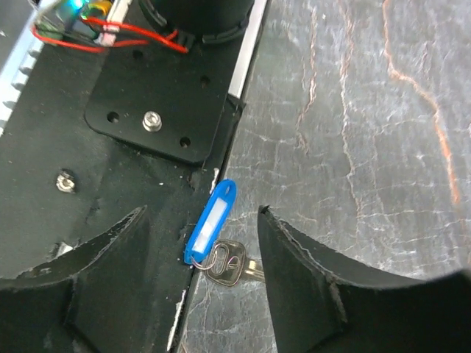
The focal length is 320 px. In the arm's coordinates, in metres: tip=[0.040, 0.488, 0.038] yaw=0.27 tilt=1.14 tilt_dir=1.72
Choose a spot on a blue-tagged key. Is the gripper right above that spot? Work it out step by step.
Blue-tagged key: pixel (222, 198)
Spot straight below the gripper: (191, 219)
Offset right in the image: about 0.014 m
Offset up in the image: about 0.011 m
Image right, in the arm's axes = (cos(yaw), sin(yaw)) = (cos(0.27), sin(0.27)) = (0.964, 0.267)
Image up, in the arm's axes = (-sin(yaw), cos(yaw)) = (-0.267, 0.964)
Move = offset right * image right + offset up * image up = 0.014 * (0.964, 0.267) + 0.011 * (-0.267, 0.964) = (0.011, 0.014) m
Goal = tip + move = (0.040, 0.488) + (0.011, 0.014) = (0.051, 0.502) m
Distance to move = sqrt(0.011^2 + 0.014^2) = 0.018 m
Lined up (within 0.02 m)? 0.018 < 0.02, so yes
